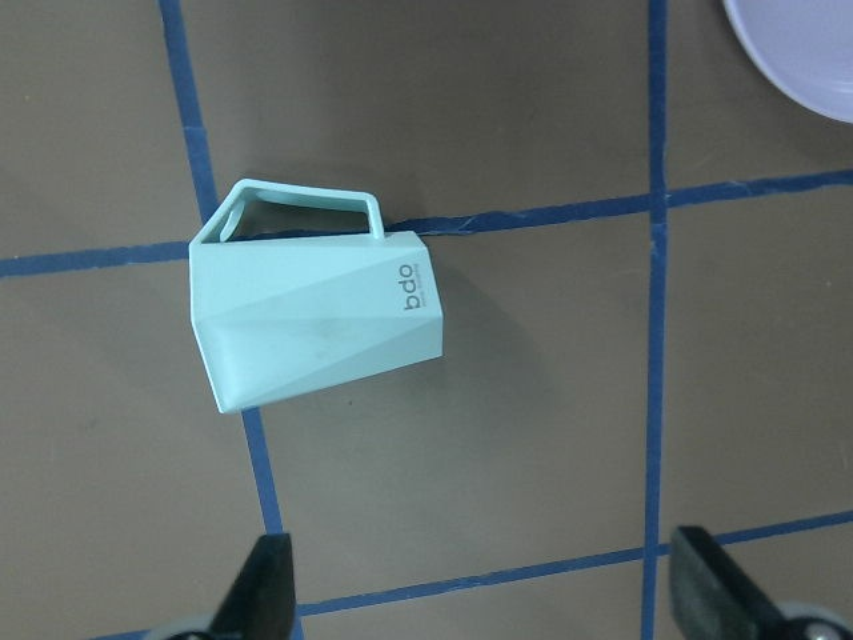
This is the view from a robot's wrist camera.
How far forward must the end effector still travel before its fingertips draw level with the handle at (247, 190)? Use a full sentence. Counting only the direction the gripper points, the handle at (247, 190) is ahead of the jaw tips by 15.4 cm.
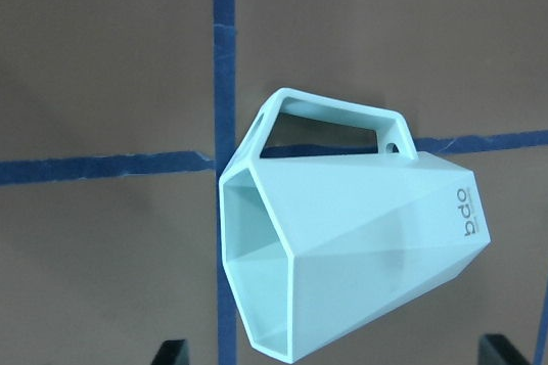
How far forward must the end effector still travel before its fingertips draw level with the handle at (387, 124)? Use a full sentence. Counting only the direction the gripper points, the handle at (387, 124) is ahead of the jaw tips by 8.5 cm.
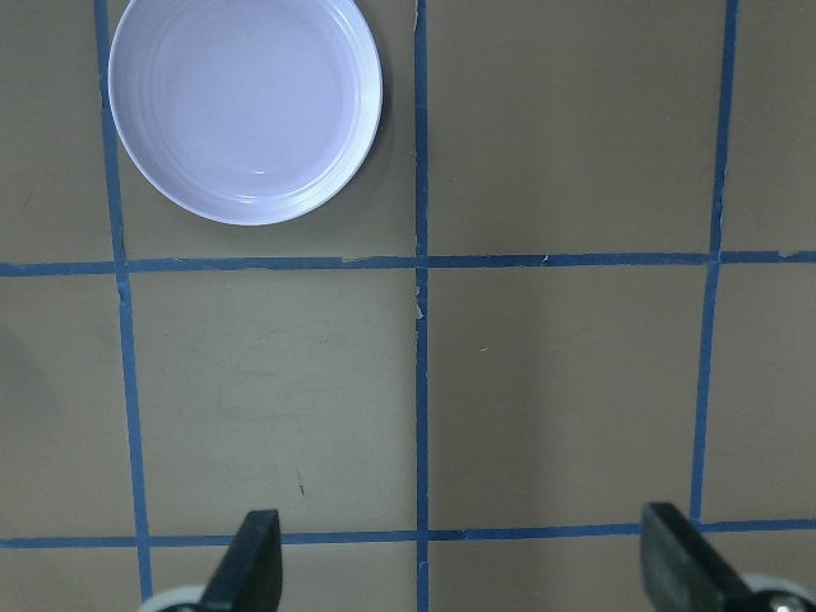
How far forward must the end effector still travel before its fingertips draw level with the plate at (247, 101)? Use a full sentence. Counting only the direction the gripper points, the plate at (247, 101) is ahead of the jaw tips by 32.0 cm.
